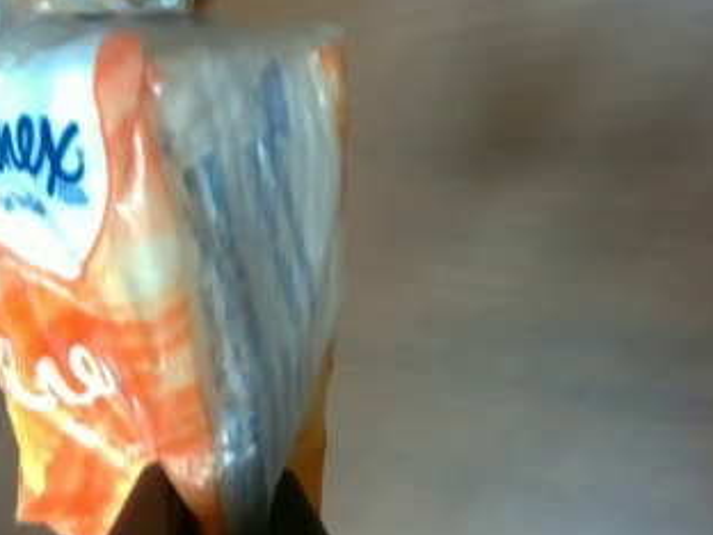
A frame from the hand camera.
Input: From where this photo was taken, how far away is the spot at (398, 417)? In centimeters, please.
Output: 32.4 cm.
Input: How far does the spot at (414, 309) lie from the point of view of this shot? In centimeters, please.
Output: 30.8 cm.
Input: Quick one: the spot at (691, 72) nearer the lens than the spot at (478, 440)? Yes or no?
Output: Yes.
Input: Which has the larger distance to the camera, the spot at (449, 378) or the spot at (170, 401)?
Output: The spot at (449, 378).
Input: How far is it from the spot at (449, 378) over to the spot at (691, 72)? In centimeters, please.
Output: 14.1 cm.
Input: Check whether the distance from the camera to the spot at (428, 124) is below 40 cm. Yes or no?
Output: Yes.
Input: What is the true 3D distance from the spot at (428, 124) to the spot at (478, 440)? In centimeters, please.
Output: 12.9 cm.
